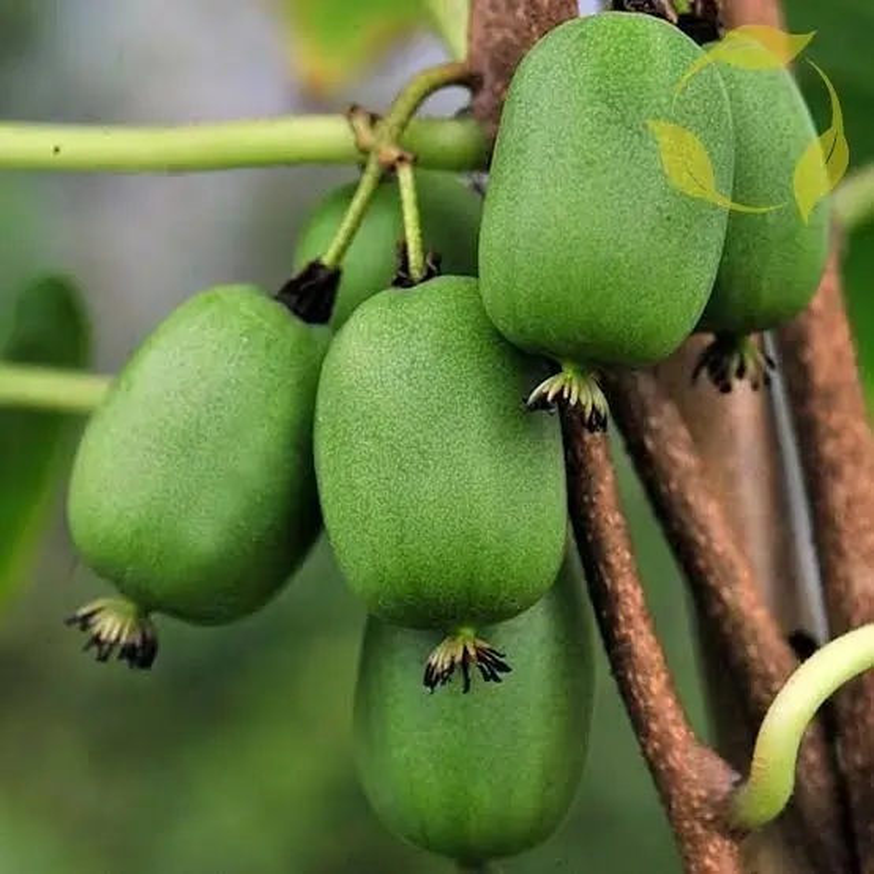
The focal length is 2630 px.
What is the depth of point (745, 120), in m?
0.224
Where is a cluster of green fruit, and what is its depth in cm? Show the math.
Location: (447, 417)
Edges: (150, 663), (699, 51)
Apparent span = √((699 − 150)² + (663 − 51)²) = 822 px
True span ≈ 6.9 cm
Distance = focal length × true span ÷ apparent span = 2630 × 6.9 ÷ 822 = 22.1 cm
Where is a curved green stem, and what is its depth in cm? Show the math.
Location: (390, 149)
Edges: (322, 262), (442, 63)
Apparent span = √((442 − 322)² + (262 − 63)²) = 232 px
True span ≈ 2.1 cm
Distance = focal length × true span ÷ apparent span = 2630 × 2.1 ÷ 232 = 23.8 cm
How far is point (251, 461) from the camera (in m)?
0.227
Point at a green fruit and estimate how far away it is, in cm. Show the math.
Location: (436, 463)
Edges: (404, 292), (467, 636)
Apparent span = √((467 − 404)² + (636 − 292)²) = 350 px
True span ≈ 2.8 cm
Distance = focal length × true span ÷ apparent span = 2630 × 2.8 ÷ 350 = 21.0 cm
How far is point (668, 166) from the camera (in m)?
0.207
